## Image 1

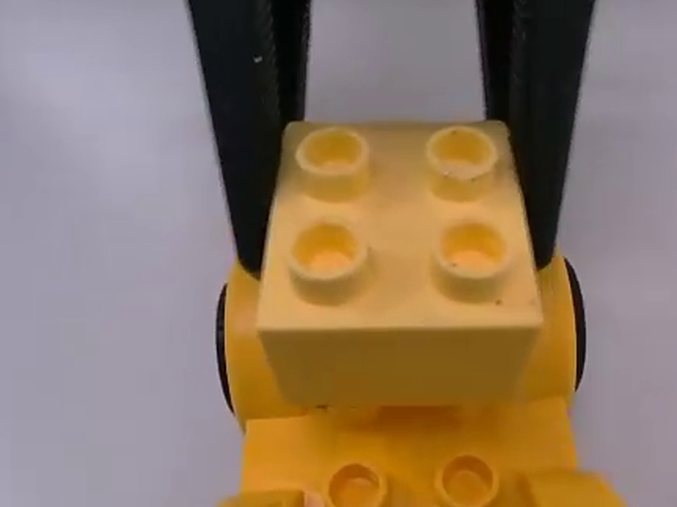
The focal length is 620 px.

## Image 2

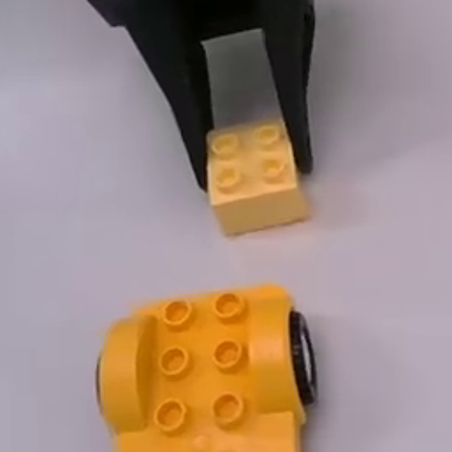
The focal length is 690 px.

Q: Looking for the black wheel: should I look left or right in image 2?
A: right
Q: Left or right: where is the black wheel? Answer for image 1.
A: left
